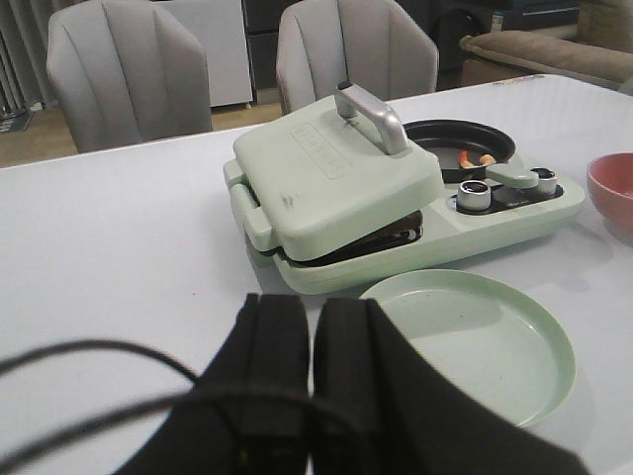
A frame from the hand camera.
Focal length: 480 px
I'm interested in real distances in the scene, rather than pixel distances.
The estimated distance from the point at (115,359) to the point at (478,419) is 43.3 cm.
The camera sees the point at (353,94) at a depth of 52.0 cm.
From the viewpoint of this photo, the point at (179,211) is 66.8 cm away.
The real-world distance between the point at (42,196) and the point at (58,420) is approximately 44.1 cm.
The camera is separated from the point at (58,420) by 38.6 cm.
